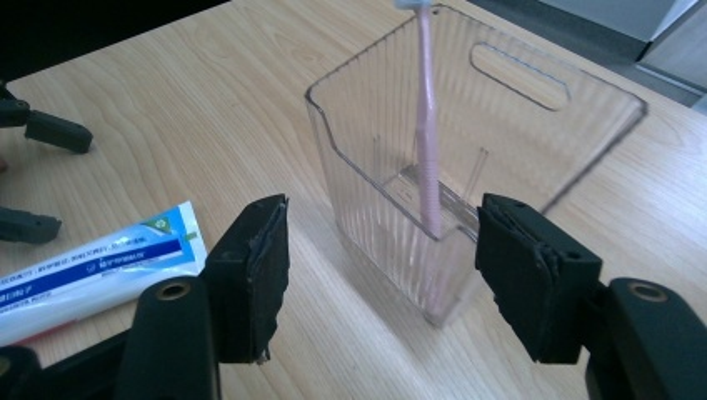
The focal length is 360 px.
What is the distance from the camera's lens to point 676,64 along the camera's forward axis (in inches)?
49.73

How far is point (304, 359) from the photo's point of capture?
19.7 cm

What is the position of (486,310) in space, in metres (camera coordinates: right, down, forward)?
(0.077, 0.064, 0.208)

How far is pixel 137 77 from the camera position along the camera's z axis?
0.356 meters

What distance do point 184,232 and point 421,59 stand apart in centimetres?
18.0

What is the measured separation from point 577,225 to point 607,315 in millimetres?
202

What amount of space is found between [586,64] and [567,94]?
22.2cm

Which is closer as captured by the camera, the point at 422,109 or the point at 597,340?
the point at 597,340

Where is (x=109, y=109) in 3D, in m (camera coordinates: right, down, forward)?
(-0.223, -0.083, 0.329)

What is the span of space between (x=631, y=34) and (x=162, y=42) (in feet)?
5.011

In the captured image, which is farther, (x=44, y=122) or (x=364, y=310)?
(x=44, y=122)

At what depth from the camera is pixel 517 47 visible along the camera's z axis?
0.541ft

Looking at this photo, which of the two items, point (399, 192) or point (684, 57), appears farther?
point (684, 57)

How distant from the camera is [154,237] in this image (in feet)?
0.753

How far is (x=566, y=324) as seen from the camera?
2.82 inches

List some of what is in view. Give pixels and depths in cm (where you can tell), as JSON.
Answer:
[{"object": "pink toothbrush", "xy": [427, 142], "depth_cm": 18.3}, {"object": "clear ribbed bin", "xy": [467, 167]}]

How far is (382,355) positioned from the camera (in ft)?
0.644

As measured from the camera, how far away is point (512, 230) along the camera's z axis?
83mm
